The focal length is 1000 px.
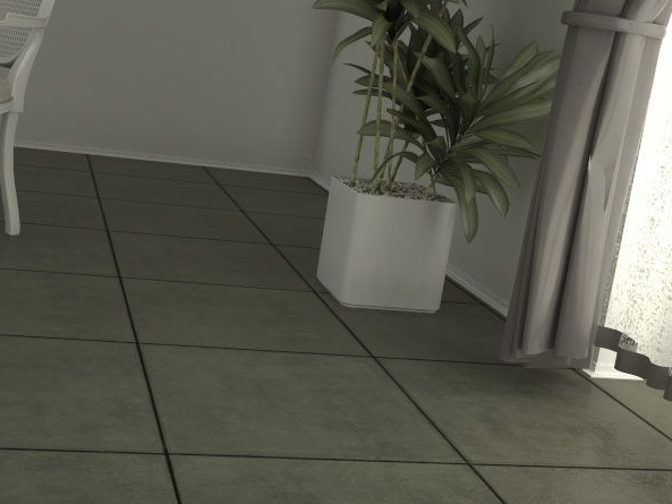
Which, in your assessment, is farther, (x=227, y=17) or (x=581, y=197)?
(x=227, y=17)

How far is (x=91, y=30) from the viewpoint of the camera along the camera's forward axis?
506 cm

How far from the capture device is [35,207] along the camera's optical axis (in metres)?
3.75

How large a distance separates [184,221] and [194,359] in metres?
1.58

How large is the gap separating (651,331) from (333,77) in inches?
125

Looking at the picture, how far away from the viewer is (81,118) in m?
5.16

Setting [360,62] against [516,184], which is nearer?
[516,184]

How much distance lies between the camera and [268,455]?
1.96 metres

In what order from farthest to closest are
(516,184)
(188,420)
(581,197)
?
1. (516,184)
2. (581,197)
3. (188,420)

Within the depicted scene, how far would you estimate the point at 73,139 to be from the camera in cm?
517

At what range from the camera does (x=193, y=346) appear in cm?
250

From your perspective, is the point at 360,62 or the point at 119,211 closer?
the point at 119,211

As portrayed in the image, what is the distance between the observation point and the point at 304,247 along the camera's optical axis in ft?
12.5

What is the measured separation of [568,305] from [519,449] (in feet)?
1.45

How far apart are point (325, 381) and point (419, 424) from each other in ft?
0.91

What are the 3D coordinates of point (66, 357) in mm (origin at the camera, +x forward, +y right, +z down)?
(2288, -620, 242)

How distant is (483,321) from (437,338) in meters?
0.31

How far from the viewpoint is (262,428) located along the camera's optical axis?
6.82 ft

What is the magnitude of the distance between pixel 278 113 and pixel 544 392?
10.4 feet

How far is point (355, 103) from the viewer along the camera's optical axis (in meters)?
4.98

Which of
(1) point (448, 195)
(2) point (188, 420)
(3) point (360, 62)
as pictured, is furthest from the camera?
(3) point (360, 62)

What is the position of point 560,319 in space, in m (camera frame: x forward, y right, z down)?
(2.49, 0.55, 0.16)

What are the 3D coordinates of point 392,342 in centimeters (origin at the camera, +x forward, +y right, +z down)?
(280, 15, 25)
